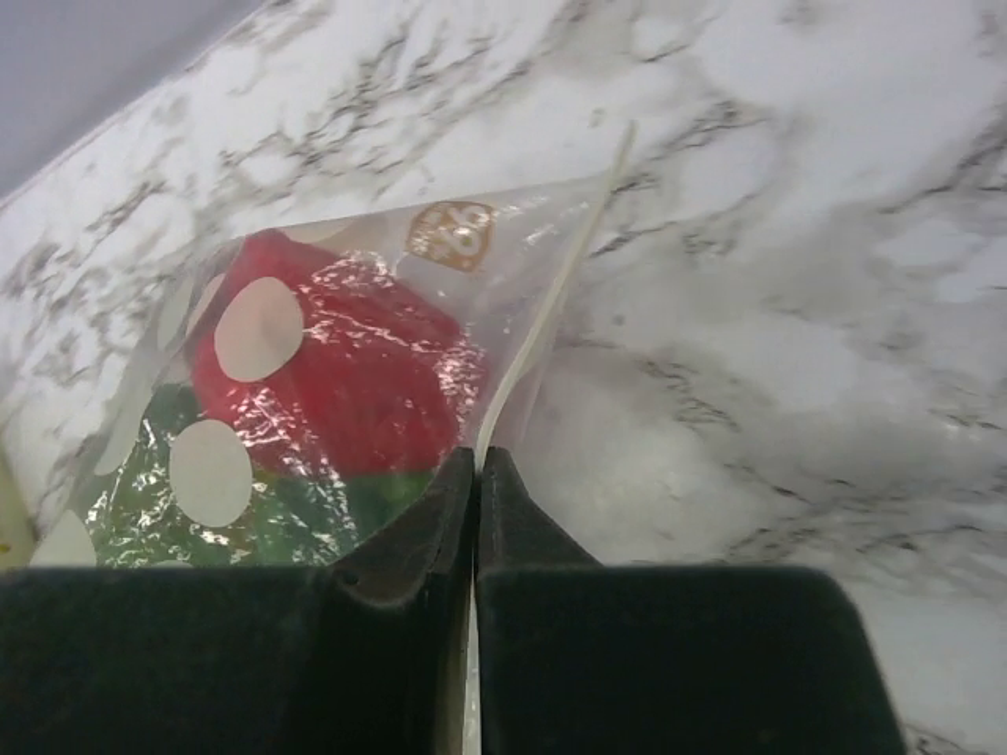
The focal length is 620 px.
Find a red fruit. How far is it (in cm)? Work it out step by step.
Position in the image: (379, 386)
Edge pixels: (294, 473), (380, 267)
Span in pixels = sqrt((380 - 294)^2 + (473 - 267)^2) = 223 px
Real span: about 7.0 cm
Distance = focal length * real span / span in pixels = 620 * 7.0 / 223 = 19.5 cm
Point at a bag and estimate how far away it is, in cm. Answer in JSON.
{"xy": [312, 368], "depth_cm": 19.1}
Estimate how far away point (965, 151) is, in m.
0.183
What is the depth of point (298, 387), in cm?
19.0
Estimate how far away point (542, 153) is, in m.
0.260
